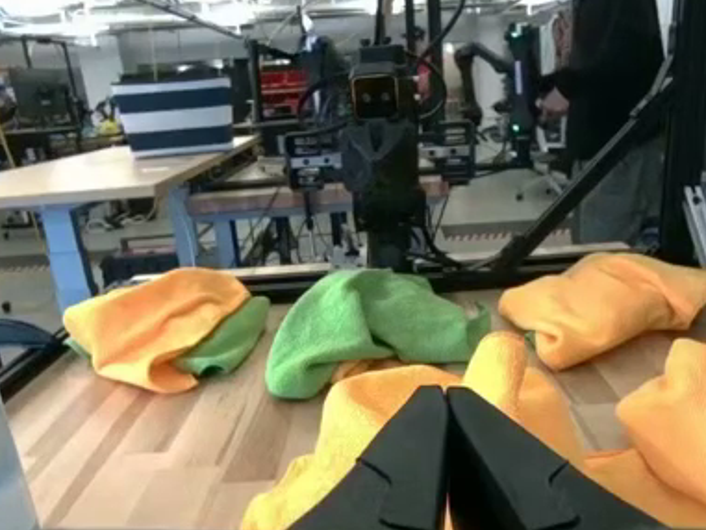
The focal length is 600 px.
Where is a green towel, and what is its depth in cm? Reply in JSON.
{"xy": [367, 315], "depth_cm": 56.4}
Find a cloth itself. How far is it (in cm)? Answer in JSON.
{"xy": [623, 295], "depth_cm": 56.2}
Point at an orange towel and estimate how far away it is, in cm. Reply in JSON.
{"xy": [367, 397], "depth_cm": 27.3}
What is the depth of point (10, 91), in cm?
440.6
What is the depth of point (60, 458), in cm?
45.3
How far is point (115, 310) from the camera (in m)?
0.592
